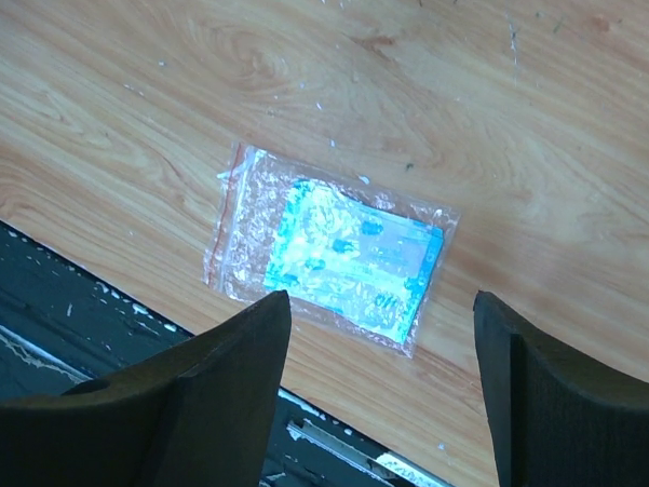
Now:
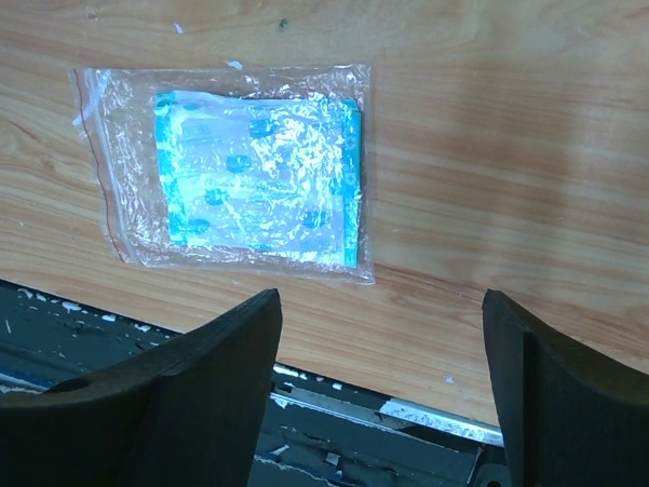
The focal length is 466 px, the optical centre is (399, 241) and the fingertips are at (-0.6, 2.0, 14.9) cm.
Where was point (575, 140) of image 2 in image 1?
[579, 300]
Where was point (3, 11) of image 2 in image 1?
[203, 88]
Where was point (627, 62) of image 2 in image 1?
[623, 261]
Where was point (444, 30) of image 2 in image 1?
[516, 206]
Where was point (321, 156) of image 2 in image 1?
[406, 259]
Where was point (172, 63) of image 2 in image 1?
[317, 163]
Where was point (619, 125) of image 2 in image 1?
[608, 298]
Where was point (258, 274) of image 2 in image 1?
[320, 328]
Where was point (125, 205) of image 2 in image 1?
[235, 248]
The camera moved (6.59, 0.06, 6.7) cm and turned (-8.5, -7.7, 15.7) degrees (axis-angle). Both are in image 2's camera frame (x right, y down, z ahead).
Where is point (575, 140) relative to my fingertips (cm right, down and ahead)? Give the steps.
Same point in image 1: (579, 300)
Lens distortion: small
Without the rotation = (579, 300) rotated by (8.5, 7.7, -15.7) degrees = (655, 170)
Parallax in x = 655 - 575 = 80 px
Pixels from centre = 655 - 399 = 256 px
Depth = (focal length · move right - pixels from centre · move ahead) / parallax = (466 · 6.59 - 256 · 6.7) / 80 = (3070.94 - 1715.2) / 80 = 1355.74 / 80 = 16.9 cm
Right of the camera = (x - centre x) · depth / focal length = (575 - 399) · 16.9 / 466 = 6.4 cm
Down from the camera = (y - centre y) · depth / focal length = (140 - 241) · 16.9 / 466 = -3.7 cm
From the fingertips = (right, down, depth) - fingertips = (6.4, -3.7, 16.9) - (-0.6, 2.0, 14.9) = (7.0, -5.7, 2.0) cm
Would closing now pinch that exact spot? no
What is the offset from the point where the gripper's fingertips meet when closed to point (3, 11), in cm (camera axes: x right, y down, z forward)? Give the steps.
Same point in image 1: (203, 88)
Lens distortion: small
Without the rotation = (203, 88) rotated by (8.5, 7.7, -15.7) degrees = (222, 70)
Parallax in x = 222 - 3 = 219 px
Pixels from centre = 222 - 399 = -177 px
Depth = (focal length · move right - pixels from centre · move ahead) / parallax = (466 · 6.59 - (-177) · 6.7) / 219 = (3070.94 - (-1185.9)) / 219 = 4256.84 / 219 = 19.4 cm
Right of the camera ≈ -16.7 cm
Down from the camera ≈ -9.7 cm
From the fingertips = (right, down, depth) - fingertips = (-16.7, -9.7, 19.4) - (-0.6, 2.0, 14.9) = (-16.1, -11.7, 4.5) cm
Would closing now pinch that exact spot? no
